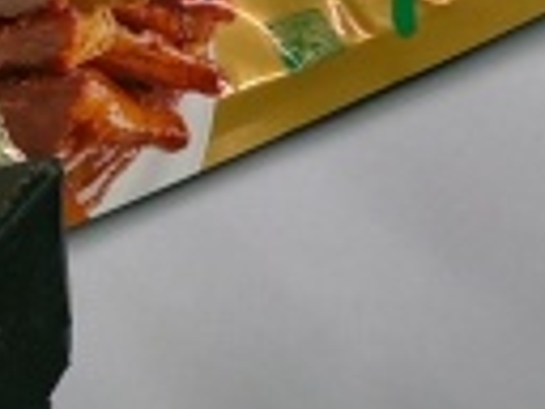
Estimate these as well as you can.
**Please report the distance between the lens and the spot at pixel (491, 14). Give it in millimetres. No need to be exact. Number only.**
184

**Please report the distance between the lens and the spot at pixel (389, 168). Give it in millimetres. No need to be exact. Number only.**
173

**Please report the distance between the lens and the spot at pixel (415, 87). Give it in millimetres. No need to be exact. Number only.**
183

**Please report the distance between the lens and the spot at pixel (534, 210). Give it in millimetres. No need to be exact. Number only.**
163

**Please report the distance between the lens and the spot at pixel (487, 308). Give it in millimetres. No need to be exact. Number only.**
154

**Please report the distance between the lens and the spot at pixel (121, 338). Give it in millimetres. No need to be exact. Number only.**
163

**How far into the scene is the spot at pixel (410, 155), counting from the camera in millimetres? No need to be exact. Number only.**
174

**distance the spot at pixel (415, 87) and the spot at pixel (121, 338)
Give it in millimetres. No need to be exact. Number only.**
74

